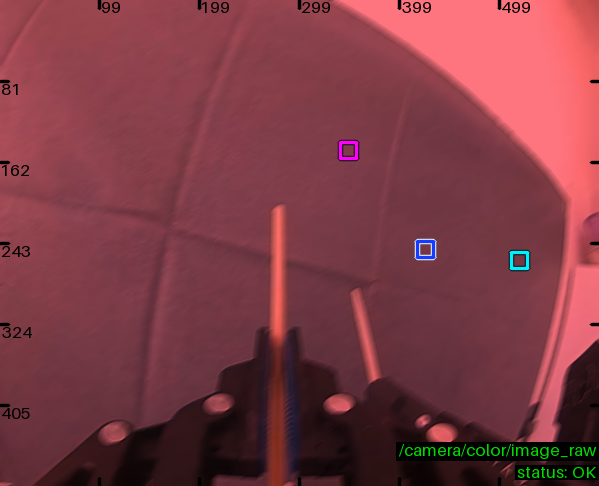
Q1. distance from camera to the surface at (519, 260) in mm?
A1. 492 millimeters

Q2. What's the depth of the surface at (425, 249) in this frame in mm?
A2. 374 millimeters

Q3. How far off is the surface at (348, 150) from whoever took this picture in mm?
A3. 325 millimeters

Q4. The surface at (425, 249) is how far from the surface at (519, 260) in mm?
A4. 266 millimeters

